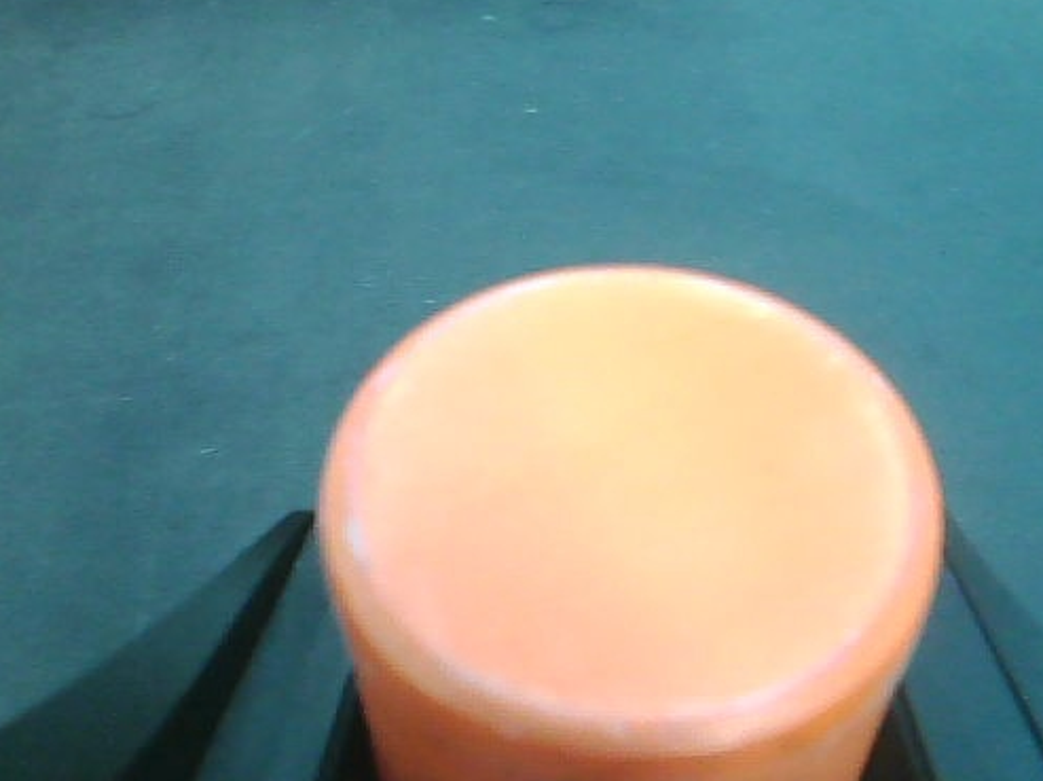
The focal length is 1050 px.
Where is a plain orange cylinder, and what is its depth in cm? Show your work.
Position in the image: (631, 509)
Edges: (324, 548), (940, 548)
Span in the image = 940 - 324 = 616 px
Real span: about 4.6 cm
Depth = focal length * real span / span in the image = 1050 * 4.6 / 616 = 7.8 cm
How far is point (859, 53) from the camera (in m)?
0.73
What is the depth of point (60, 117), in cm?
65.3
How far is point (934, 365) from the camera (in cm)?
53.2
